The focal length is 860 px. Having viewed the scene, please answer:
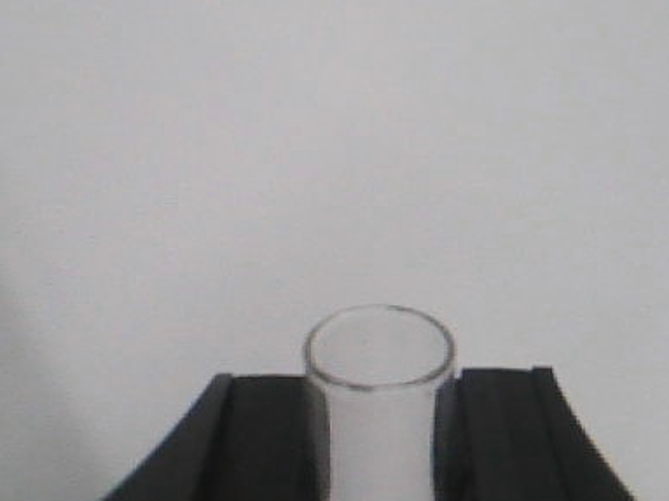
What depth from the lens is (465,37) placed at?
1.879 feet

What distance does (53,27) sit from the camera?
1.952 ft

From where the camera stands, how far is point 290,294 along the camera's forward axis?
2.024 ft

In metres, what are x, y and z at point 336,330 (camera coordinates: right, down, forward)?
(0.000, 0.011, 0.121)

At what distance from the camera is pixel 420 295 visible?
0.609m

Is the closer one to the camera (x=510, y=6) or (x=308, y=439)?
(x=308, y=439)

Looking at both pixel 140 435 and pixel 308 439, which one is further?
pixel 140 435

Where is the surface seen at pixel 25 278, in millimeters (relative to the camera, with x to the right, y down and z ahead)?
(-220, 20, 629)

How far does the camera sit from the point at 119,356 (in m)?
0.635

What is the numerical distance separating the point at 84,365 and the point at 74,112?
18.2 centimetres

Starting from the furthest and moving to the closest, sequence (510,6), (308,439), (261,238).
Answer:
(261,238), (510,6), (308,439)

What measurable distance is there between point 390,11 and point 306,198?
14.1 cm

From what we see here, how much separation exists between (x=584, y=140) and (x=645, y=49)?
7.2 centimetres

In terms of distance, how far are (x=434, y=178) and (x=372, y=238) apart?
0.060m

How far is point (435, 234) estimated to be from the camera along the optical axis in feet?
1.969

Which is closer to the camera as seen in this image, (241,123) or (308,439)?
(308,439)

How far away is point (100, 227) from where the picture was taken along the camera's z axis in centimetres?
61.8

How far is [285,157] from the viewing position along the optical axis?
1.964 feet

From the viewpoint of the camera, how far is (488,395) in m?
0.100

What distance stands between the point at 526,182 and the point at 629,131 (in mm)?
77

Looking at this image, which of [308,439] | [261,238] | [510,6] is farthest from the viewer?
[261,238]

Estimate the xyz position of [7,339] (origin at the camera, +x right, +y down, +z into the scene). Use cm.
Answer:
(-23.5, 6.4, 63.8)

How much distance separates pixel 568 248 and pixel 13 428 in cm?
42.2
